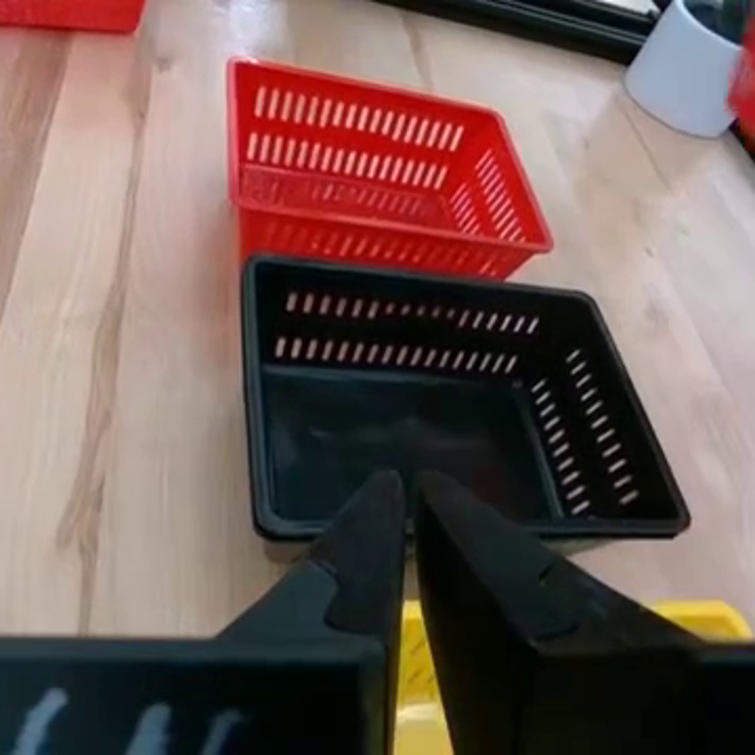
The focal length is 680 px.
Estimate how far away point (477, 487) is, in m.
0.287
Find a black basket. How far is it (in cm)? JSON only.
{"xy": [418, 374], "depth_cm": 30.8}
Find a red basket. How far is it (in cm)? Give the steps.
Pixel: (376, 175)
Edges: (232, 157), (526, 183)
Apparent span = √((526 - 232)² + (183 - 157)²) = 295 px
Real span ≈ 15.5 cm
Depth = focal length · real span / apparent span = 680 · 15.5 / 295 = 35.7 cm
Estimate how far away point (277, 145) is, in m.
0.366
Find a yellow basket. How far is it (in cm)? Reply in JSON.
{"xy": [707, 617], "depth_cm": 20.8}
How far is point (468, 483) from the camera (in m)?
0.287
